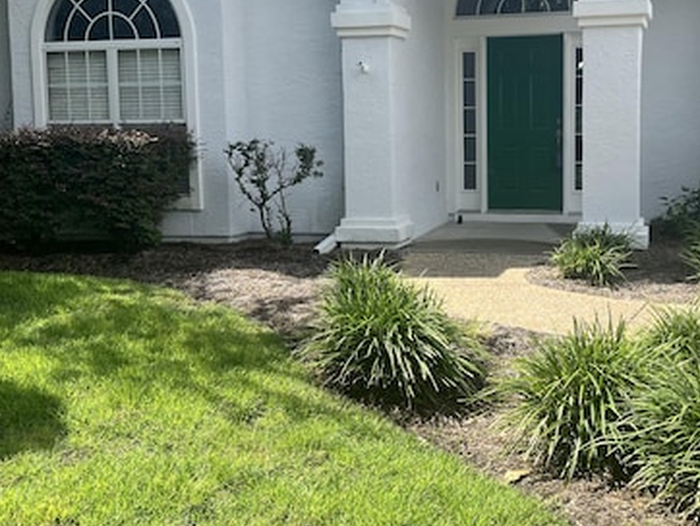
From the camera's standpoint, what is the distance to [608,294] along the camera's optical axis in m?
6.67

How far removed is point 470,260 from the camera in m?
8.18

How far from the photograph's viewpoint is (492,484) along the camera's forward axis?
3.61 metres

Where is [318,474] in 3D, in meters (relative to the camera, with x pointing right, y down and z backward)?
(-0.13, 0.93, -3.71)

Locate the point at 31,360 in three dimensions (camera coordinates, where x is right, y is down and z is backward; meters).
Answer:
(-1.95, 0.59, -5.30)

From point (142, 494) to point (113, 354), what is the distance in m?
2.02

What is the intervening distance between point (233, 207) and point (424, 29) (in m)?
3.22

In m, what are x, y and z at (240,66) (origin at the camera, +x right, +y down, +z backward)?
(-1.35, -2.45, -10.04)

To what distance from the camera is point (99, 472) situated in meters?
3.75

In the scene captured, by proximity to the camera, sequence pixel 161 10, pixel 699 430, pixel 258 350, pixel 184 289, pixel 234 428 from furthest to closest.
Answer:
pixel 161 10, pixel 184 289, pixel 258 350, pixel 234 428, pixel 699 430

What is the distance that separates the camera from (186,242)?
10006 millimetres

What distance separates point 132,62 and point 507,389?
7596mm

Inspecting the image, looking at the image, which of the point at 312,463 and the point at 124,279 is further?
the point at 124,279

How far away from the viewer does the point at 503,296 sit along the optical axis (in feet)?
21.9

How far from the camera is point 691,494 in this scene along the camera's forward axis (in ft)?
10.9

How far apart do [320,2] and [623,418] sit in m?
7.34

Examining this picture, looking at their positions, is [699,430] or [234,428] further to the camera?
[234,428]

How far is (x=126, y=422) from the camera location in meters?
4.32

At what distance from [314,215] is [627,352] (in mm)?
6381

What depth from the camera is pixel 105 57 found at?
33.9 feet

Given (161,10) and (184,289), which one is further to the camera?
(161,10)

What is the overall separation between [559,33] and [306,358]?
6.67 m

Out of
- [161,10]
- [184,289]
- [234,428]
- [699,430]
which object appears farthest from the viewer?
[161,10]
